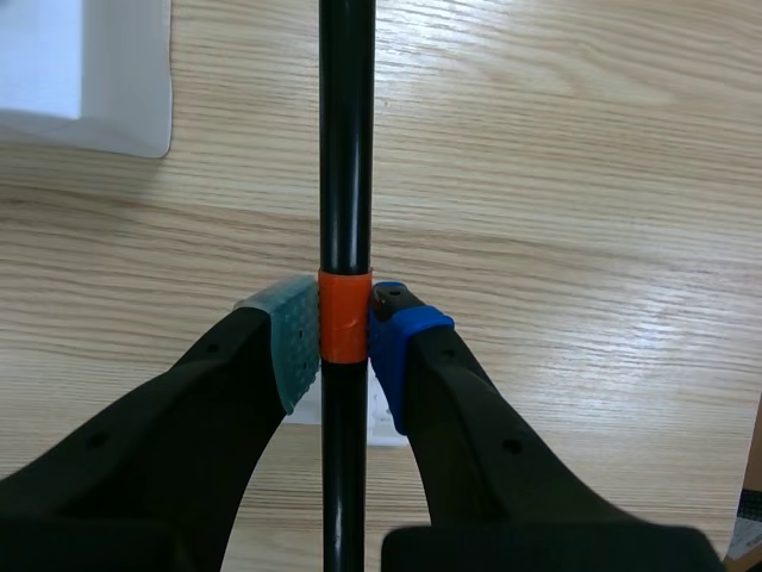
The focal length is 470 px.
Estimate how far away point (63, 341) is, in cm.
23.0
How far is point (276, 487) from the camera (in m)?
0.251
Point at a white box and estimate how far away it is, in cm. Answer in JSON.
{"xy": [83, 72], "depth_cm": 14.4}
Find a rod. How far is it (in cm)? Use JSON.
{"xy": [347, 143], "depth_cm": 10.6}
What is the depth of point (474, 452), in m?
0.064
